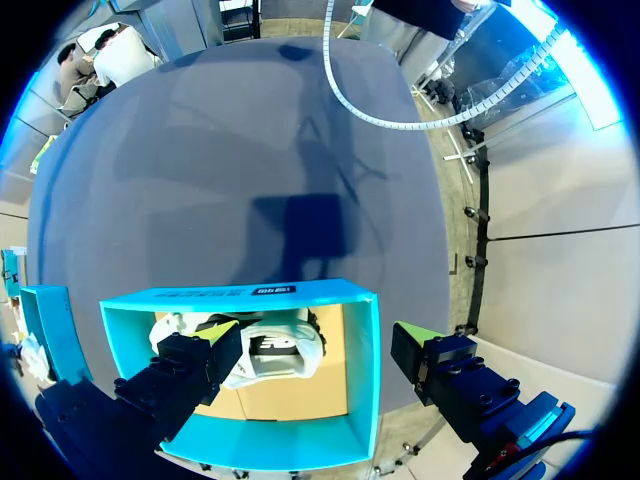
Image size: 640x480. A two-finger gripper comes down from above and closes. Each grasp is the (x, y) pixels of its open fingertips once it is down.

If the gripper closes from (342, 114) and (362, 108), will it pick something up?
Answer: Yes

